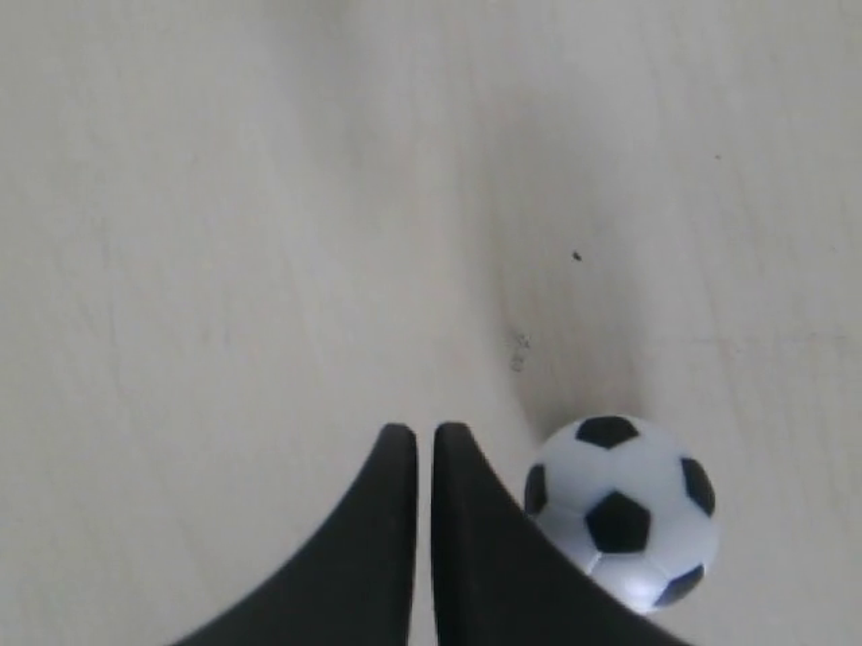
How far are the fingers' ends from the ball (m)? Round it. Answer: 0.03 metres.
